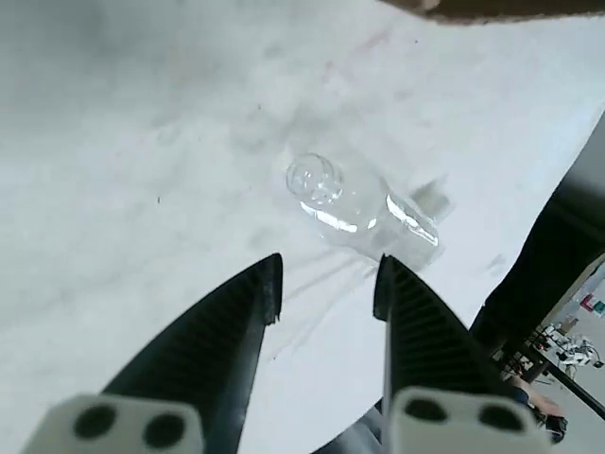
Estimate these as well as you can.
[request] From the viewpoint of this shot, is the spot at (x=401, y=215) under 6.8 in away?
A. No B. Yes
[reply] A
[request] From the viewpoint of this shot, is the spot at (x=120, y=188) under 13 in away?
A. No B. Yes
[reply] B
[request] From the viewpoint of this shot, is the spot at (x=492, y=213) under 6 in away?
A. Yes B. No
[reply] B
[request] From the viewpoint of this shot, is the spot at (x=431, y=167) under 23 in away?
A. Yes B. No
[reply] A
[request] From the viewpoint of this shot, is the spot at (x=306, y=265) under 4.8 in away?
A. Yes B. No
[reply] B
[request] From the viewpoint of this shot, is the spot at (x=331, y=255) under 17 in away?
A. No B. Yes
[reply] B
